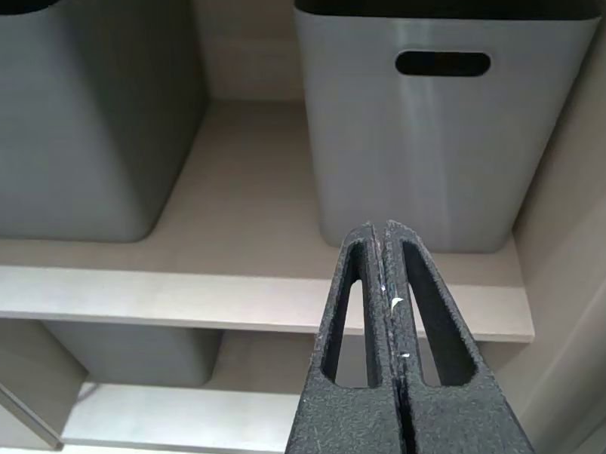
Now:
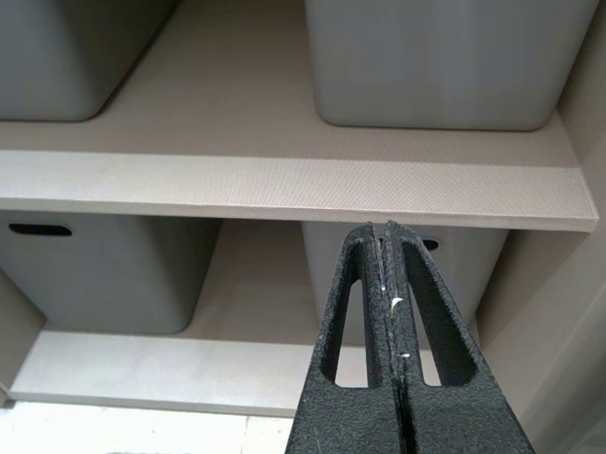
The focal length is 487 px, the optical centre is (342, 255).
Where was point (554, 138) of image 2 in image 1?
[507, 260]
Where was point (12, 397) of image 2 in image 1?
[62, 442]
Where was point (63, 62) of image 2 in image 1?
[126, 206]
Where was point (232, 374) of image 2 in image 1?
[248, 421]
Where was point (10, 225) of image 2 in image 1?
hidden
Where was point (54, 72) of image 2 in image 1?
[119, 213]
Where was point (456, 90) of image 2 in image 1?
[430, 228]
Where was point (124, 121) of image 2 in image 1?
[169, 240]
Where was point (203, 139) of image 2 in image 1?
[233, 259]
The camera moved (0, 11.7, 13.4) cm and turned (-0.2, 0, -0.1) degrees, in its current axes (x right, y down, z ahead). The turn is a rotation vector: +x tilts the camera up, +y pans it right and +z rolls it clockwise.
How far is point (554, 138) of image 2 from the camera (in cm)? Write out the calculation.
Match in image 1: (507, 260)
Lens distortion: small
With the camera's turn undone = (507, 260) rotated by (0.2, 0, 0.1) degrees = (507, 259)
Shift in y = 259 - 138 = 121 px
Pixels from centre = 259 - 255 = 4 px
Depth = (focal length · move down - pixels from centre · move ahead) / shift = (487 · 11.7 - 4 · 13.4) / 121 = (5697.9 - 53.6) / 121 = 5644.3 / 121 = 46.6 cm
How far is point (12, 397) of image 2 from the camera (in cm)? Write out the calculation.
Match in image 1: (62, 442)
Lens distortion: small
With the camera's turn undone = (62, 442) rotated by (0.2, 0, 0.1) degrees = (62, 440)
Shift in x = 62 - 12 = 50 px
Pixels from centre = 62 - 342 = -280 px
Depth = (focal length · move right - pixels from centre · move ahead) / shift = (487 · 0 - (-280) · 13.4) / 50 = (0 - (-3752)) / 50 = 3752 / 50 = 75.0 cm
